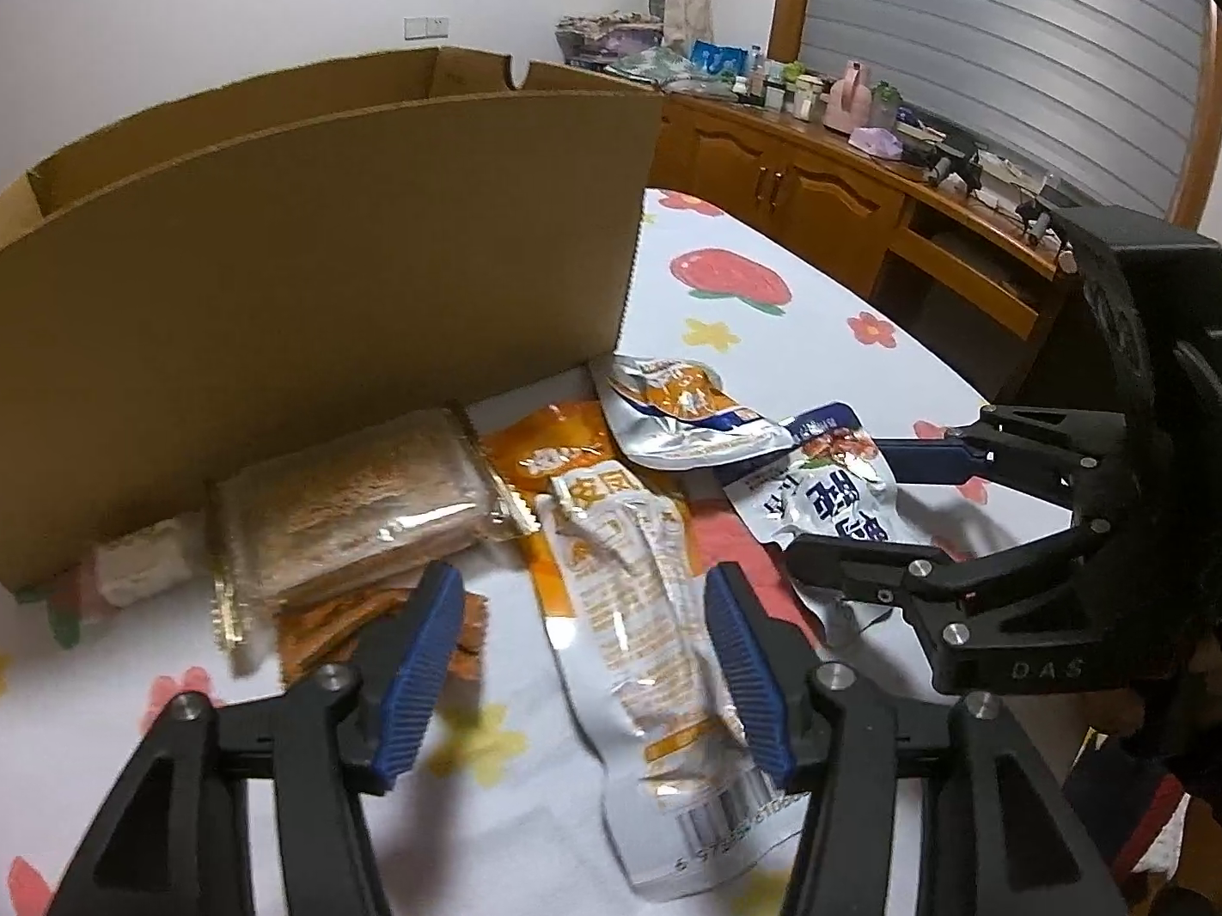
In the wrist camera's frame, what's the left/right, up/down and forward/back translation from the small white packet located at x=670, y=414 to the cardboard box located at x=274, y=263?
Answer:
left: 11.7cm, up: 3.9cm, back: 7.5cm
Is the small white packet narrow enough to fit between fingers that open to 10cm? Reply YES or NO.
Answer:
YES
